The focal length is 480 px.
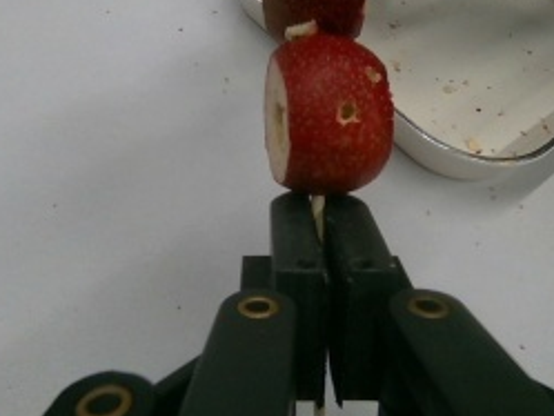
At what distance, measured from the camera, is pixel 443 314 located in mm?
69

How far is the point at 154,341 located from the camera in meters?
0.13

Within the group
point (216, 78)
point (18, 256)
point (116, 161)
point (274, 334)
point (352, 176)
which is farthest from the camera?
point (216, 78)

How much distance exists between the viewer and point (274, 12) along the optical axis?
0.10 metres

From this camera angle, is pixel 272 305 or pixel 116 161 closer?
pixel 272 305

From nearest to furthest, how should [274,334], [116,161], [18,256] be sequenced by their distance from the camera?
1. [274,334]
2. [18,256]
3. [116,161]

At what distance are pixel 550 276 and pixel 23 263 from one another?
0.16 meters

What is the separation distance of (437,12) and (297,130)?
0.543ft

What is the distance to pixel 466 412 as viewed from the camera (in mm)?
52

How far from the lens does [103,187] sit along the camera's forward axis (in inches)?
5.92

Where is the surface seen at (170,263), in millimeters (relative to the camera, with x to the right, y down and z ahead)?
(-31, 16, 139)

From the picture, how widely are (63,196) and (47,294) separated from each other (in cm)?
3.2

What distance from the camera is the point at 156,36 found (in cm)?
19.3

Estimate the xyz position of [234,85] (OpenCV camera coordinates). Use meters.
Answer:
(-0.016, -0.046, 0.182)

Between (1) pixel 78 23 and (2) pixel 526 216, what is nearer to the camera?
(2) pixel 526 216

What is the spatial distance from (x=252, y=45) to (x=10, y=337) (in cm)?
13.6

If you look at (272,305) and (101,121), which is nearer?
(272,305)

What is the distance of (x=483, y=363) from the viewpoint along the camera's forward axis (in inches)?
2.33

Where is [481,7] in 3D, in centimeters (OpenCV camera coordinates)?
(9.4, -9.2, 22.2)

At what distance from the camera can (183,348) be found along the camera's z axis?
0.13m

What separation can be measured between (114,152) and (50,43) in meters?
0.06

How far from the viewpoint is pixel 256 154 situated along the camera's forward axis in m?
0.16

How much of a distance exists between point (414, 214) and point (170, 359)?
87 millimetres
